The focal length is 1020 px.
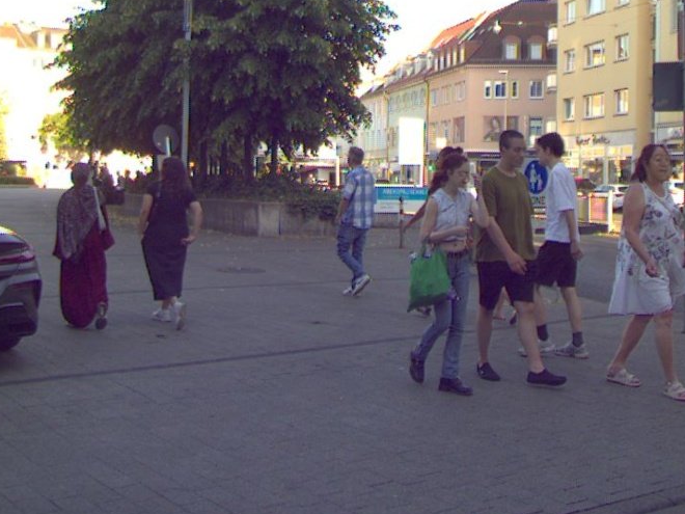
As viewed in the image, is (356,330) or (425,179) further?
(356,330)

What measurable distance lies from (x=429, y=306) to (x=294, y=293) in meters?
4.33

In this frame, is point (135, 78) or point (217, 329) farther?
point (135, 78)

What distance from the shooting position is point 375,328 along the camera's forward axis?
930 centimetres

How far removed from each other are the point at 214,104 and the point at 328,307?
41.4ft

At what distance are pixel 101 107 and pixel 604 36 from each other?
43.4m

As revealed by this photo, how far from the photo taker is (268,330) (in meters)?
9.12

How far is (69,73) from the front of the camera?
87.8 feet

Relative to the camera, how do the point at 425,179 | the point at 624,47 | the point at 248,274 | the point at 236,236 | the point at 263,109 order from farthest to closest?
the point at 624,47
the point at 263,109
the point at 236,236
the point at 248,274
the point at 425,179

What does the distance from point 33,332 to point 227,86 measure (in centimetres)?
1248

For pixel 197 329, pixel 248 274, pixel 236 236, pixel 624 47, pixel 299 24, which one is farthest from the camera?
pixel 624 47

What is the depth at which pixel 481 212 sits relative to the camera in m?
7.57

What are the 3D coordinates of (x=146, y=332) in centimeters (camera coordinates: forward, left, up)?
(895, 172, -62)

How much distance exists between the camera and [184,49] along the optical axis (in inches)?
818

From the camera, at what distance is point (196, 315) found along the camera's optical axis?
31.6 ft

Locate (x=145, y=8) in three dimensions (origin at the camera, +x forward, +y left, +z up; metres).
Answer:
(22.48, 4.44, 5.35)

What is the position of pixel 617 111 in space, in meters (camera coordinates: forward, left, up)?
(61.05, -16.31, 8.39)

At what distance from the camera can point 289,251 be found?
16471mm

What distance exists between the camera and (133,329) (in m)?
9.02

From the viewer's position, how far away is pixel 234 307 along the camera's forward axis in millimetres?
10195

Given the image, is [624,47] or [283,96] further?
[624,47]

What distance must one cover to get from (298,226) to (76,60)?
9.36 meters

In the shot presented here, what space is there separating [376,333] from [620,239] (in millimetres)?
2378
